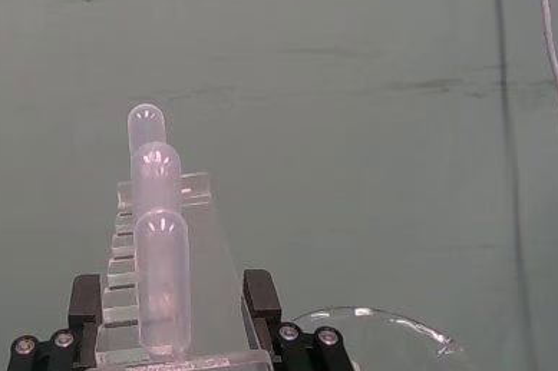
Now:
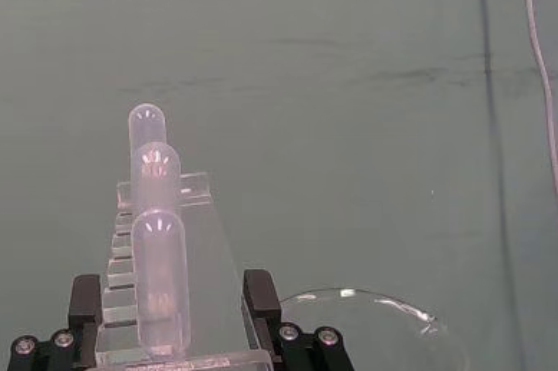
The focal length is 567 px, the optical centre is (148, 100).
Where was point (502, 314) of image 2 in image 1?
[516, 329]
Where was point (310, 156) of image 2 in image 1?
[322, 166]
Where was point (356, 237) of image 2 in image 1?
[367, 248]
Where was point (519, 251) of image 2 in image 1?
[534, 265]
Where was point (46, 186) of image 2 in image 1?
[56, 193]
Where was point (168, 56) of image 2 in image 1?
[180, 64]
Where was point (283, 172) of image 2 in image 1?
[294, 182]
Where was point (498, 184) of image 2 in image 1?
[513, 197]
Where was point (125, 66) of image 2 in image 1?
[137, 74]
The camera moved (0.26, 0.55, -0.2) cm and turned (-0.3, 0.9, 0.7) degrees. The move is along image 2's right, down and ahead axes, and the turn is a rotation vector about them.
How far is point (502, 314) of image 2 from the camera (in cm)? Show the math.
Same point in image 1: (516, 329)
Lens distortion: small
With the camera's turn undone = (516, 329) rotated by (0.3, -0.9, -0.7) degrees = (505, 319)
Disparity in y = 319 - 314 = 5 px, too small to triangulate
Estimated depth ≈ 81.4 cm
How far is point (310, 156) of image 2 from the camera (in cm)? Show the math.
Same point in image 1: (322, 166)
Lens distortion: small
With the camera's turn undone = (322, 166) rotated by (0.3, -0.9, -0.7) degrees = (313, 161)
Disparity in y = 161 - 156 = 5 px, too small to triangulate
Estimated depth ≈ 74.1 cm
